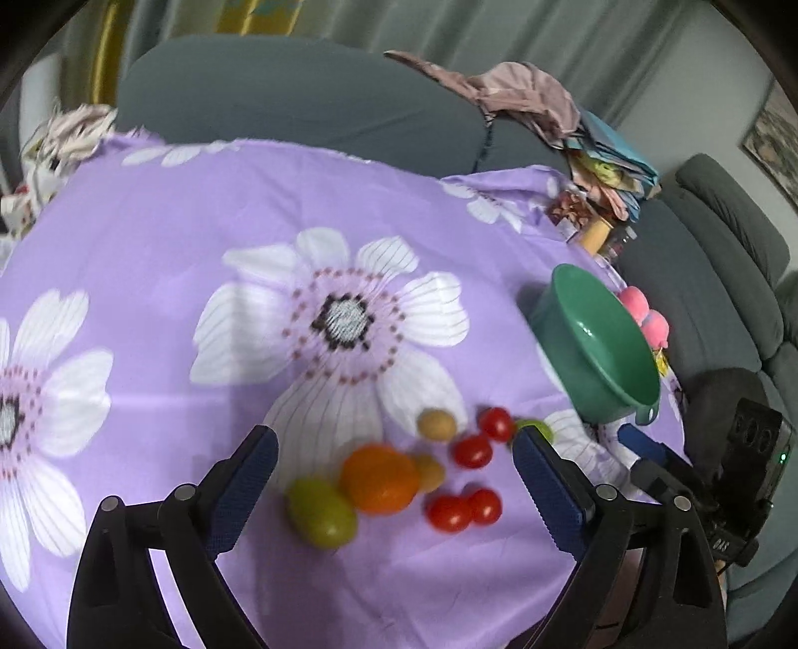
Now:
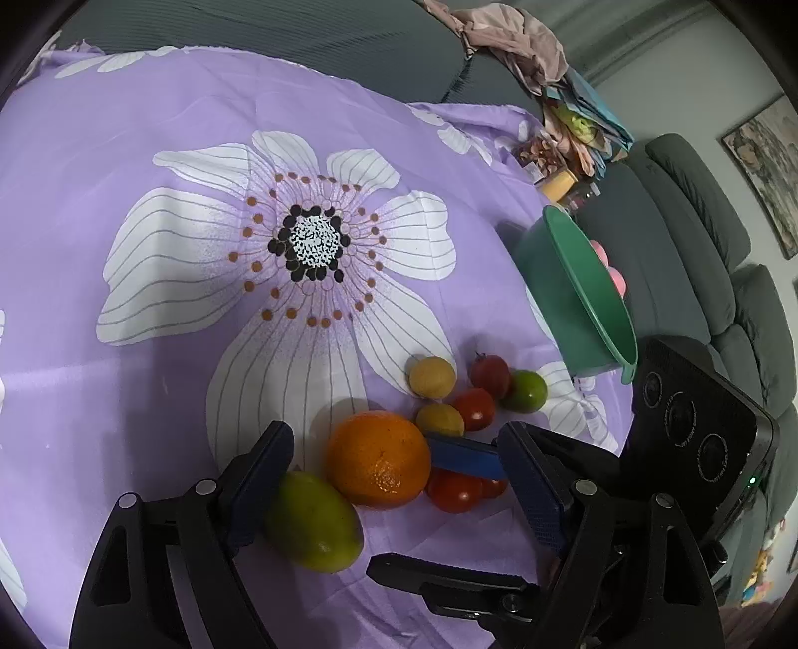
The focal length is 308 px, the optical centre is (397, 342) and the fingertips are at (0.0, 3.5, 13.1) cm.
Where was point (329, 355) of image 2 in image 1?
[355, 405]
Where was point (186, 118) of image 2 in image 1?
[244, 218]
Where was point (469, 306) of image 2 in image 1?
[479, 365]
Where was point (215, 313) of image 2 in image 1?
[272, 371]
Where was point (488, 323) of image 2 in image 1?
[497, 379]
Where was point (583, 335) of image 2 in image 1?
[595, 383]
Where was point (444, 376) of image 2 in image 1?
[446, 423]
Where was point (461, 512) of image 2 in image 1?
[454, 533]
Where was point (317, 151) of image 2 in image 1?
[349, 245]
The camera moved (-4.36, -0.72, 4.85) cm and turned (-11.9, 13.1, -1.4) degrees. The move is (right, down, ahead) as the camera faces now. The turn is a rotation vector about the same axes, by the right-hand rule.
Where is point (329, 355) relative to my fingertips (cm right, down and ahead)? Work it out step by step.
In image 1: (355, 405)
Lens distortion: small
With the camera's turn undone = (355, 405) rotated by (11.9, -13.1, 1.4) degrees = (280, 340)
Disparity in x = 280 - 329 = -49 px
Pixels from centre = 280 - 397 = -117 px
Depth = (focal length * move right - pixels from centre * move ahead) / disparity = (308 * (-4.36) - (-117) * 4.85) / (-49) = (-1342.88 - (-567.45)) / (-49) = -775.43 / (-49) = 15.8 cm
Right of the camera = (x - centre x) * depth / focal length = (329 - 397) * 15.8 / 308 = -3.5 cm
Down from the camera = (y - centre y) * depth / focal length = (355 - 342) * 15.8 / 308 = 0.7 cm
From the fingertips = (right, down, depth) - fingertips = (-3.5, 0.7, 15.8) - (0.0, 3.5, 13.1) = (-3.5, -2.8, 2.7) cm
Between the fingers? no
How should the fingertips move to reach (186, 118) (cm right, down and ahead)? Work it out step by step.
In image 1: (244, 218)
Lens distortion: too large to triangulate
Depth ~ 14.7 cm
Right of the camera ~ -16.3 cm
Down from the camera ~ -17.3 cm
From the fingertips = (right, down, depth) - fingertips = (-16.3, -17.3, 14.7) - (0.0, 3.5, 13.1) = (-16.3, -20.8, 1.6) cm
Between the fingers? no
